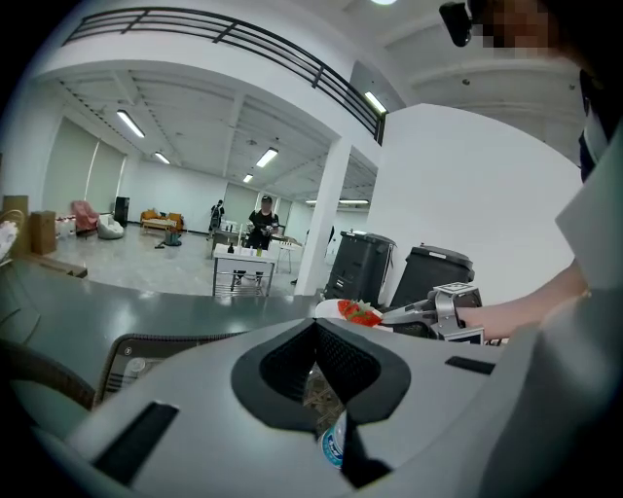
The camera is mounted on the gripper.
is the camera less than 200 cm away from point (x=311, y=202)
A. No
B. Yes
A.

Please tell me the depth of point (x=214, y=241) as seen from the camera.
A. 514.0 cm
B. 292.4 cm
B.

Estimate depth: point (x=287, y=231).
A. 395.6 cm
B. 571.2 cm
B.

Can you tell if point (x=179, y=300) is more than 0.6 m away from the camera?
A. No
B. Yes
B.

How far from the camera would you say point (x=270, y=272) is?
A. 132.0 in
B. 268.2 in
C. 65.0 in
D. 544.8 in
C.

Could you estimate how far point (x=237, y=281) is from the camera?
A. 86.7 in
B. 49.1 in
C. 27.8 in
A.

